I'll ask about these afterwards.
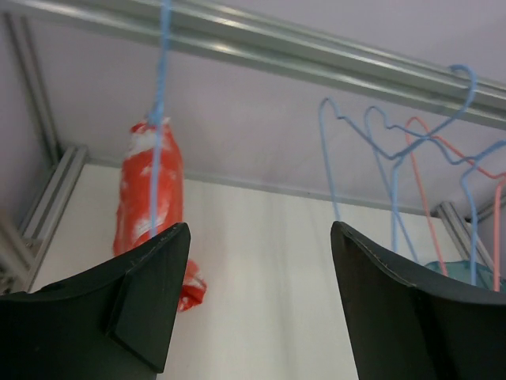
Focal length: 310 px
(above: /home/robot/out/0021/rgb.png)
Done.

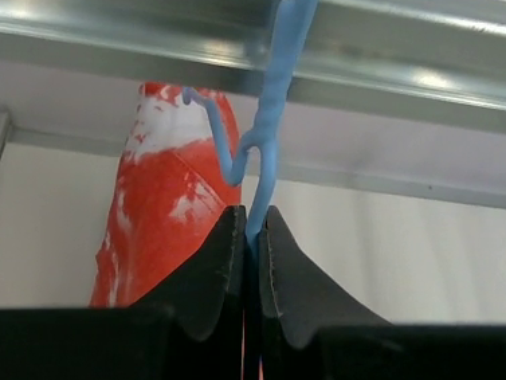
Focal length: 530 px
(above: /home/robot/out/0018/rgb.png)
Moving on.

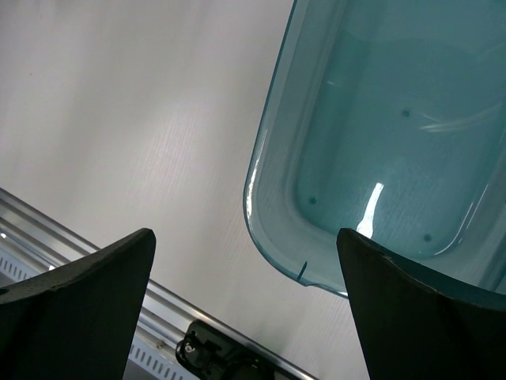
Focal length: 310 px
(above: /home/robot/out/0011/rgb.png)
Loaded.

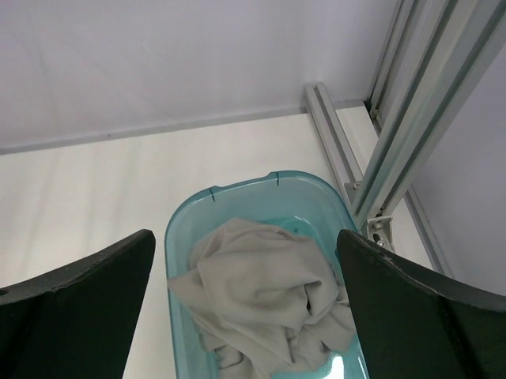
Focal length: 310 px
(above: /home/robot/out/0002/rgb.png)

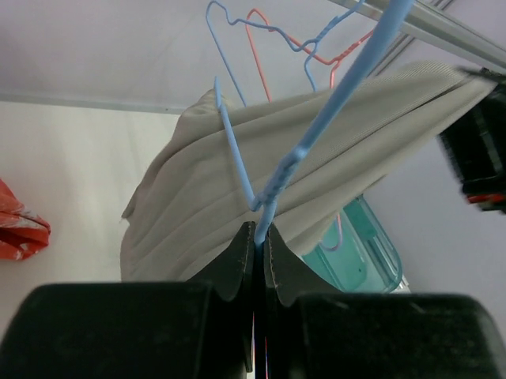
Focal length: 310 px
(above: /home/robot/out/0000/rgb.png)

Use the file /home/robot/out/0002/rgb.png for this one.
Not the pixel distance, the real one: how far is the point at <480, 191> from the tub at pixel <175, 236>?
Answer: about 41 cm
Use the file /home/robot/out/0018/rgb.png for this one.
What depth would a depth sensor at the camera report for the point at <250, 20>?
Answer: about 10 cm
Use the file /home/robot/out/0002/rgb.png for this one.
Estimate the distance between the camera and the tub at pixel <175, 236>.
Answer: about 42 cm
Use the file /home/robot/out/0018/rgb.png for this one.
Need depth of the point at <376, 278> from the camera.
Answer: about 63 cm
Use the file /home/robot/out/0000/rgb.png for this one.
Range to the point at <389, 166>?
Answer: about 17 cm
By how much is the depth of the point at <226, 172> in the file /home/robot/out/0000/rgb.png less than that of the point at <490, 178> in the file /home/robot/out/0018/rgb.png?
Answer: 52 cm
